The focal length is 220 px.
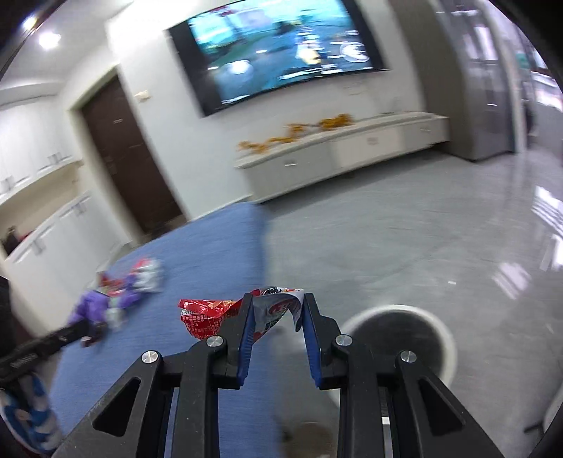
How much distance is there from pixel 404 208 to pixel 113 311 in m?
1.311

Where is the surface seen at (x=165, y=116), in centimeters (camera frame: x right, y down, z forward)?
(-85.3, -97.8, 126.8)

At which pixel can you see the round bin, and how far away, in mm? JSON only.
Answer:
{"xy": [401, 338], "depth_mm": 430}

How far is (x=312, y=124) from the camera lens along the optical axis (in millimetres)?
1427

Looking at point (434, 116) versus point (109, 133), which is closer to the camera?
point (434, 116)

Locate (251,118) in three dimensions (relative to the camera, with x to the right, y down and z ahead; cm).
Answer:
(-19.8, -93.1, 139.6)

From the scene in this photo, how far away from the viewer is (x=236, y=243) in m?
0.408

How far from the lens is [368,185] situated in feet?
4.500

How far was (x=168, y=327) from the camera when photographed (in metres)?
0.290

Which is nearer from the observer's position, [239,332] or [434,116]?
[239,332]

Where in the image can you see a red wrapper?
[225,312]

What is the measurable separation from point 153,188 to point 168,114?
1109mm

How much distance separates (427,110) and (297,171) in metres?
1.530

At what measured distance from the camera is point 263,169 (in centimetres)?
135.3

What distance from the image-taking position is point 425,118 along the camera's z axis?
1.225 meters

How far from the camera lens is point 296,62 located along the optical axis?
3.663ft

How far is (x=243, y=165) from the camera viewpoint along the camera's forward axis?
1.324 m

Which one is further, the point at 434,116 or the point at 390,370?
the point at 434,116

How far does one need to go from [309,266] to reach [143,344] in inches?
31.25
